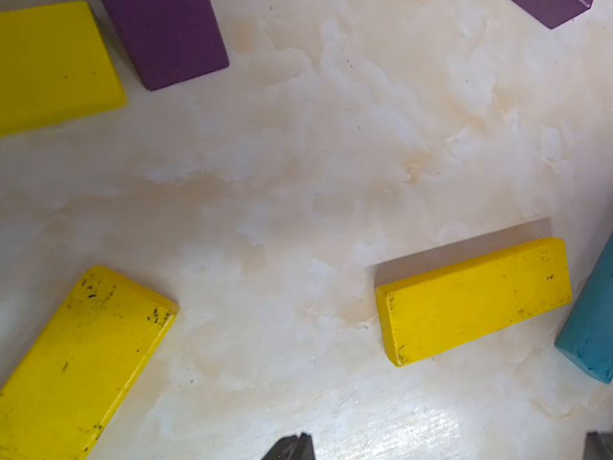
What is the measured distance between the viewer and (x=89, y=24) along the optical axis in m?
0.167

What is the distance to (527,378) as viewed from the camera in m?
0.214

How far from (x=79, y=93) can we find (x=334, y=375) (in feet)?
0.415

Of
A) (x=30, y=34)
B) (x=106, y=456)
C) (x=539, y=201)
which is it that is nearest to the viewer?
(x=30, y=34)

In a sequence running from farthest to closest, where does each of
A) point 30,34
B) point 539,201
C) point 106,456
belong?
point 539,201, point 106,456, point 30,34

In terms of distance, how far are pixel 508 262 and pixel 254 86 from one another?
124 millimetres

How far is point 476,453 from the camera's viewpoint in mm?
210

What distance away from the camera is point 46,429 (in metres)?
0.171

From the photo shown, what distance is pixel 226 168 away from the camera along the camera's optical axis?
19.0 cm

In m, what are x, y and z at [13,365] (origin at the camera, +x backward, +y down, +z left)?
(-0.183, 0.039, 0.086)

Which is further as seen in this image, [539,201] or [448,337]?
[539,201]

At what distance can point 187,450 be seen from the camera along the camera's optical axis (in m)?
0.192

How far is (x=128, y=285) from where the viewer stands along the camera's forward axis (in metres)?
0.177

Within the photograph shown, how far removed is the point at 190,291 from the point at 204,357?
0.075 ft

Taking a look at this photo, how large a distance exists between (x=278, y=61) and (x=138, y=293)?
9.1cm

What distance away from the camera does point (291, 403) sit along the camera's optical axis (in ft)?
0.646

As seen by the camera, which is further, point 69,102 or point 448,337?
point 448,337

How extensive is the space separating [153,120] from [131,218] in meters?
0.032

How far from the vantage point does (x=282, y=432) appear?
197 millimetres

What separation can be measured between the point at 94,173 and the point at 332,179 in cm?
7.9

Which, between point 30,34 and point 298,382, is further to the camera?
point 298,382

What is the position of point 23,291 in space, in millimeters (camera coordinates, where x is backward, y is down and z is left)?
(-182, 17, 84)

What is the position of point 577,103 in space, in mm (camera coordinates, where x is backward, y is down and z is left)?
(-214, -61, -139)
